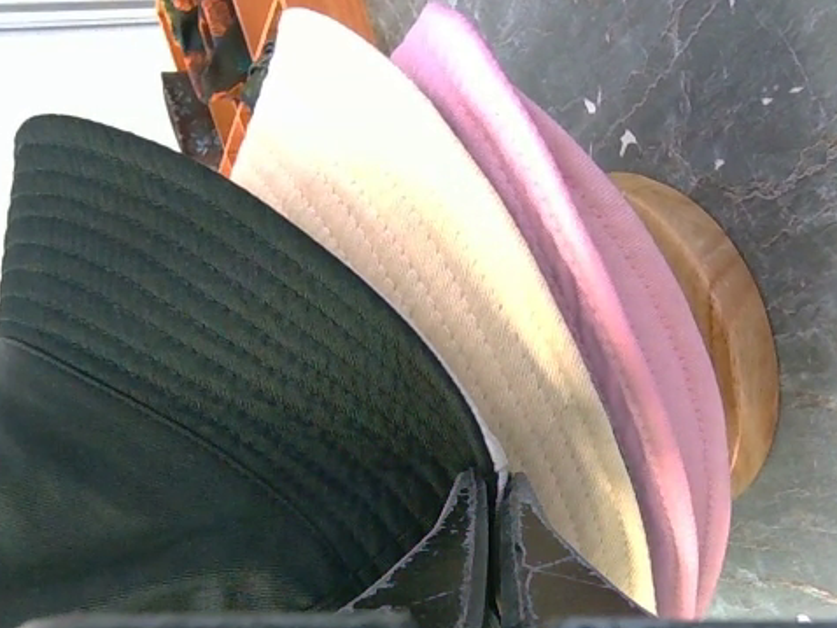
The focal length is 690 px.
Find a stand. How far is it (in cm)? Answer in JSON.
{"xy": [725, 338], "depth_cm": 21.8}
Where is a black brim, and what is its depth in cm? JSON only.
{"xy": [189, 348], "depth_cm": 15.2}
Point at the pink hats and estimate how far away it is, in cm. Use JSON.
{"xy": [603, 312], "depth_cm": 13.2}
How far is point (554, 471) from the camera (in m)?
0.147
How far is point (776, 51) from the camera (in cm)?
20.5
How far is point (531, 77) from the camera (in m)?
0.302
